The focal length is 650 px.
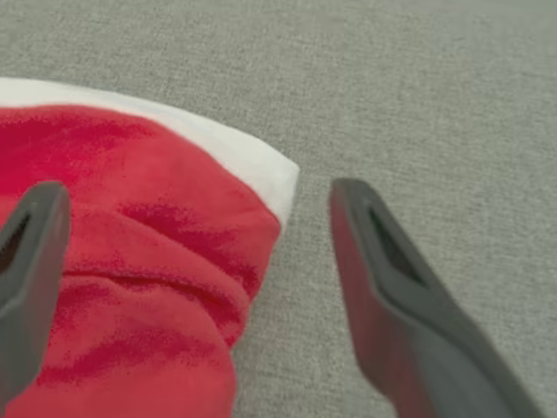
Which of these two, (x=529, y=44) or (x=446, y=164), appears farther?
(x=529, y=44)

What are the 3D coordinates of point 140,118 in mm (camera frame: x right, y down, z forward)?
(-32, -21, 151)

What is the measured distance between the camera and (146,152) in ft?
0.476

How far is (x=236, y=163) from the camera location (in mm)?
168

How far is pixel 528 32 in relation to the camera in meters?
0.327

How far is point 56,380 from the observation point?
0.123m

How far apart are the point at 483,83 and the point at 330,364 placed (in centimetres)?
15.7

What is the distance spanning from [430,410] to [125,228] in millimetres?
76

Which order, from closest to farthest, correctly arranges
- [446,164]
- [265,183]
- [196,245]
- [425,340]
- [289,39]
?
[425,340] → [196,245] → [265,183] → [446,164] → [289,39]

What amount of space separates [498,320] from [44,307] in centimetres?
15.2

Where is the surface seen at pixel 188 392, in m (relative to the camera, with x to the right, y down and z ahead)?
(-0.019, 0.038, 0.137)

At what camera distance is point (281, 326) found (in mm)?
190

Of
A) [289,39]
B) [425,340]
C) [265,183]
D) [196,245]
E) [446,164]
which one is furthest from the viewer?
[289,39]

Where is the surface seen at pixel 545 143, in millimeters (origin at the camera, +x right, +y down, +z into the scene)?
(101, -26, 266)

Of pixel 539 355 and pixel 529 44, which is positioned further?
pixel 529 44

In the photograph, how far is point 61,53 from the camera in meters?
0.250

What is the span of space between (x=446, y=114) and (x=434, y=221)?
0.060 meters

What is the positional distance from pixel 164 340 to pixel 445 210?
127 mm

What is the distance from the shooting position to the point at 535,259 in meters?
0.225

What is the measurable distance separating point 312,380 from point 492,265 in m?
0.074

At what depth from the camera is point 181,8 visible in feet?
0.958

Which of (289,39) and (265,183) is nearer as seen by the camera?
(265,183)

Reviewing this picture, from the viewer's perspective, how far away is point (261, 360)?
0.183 m
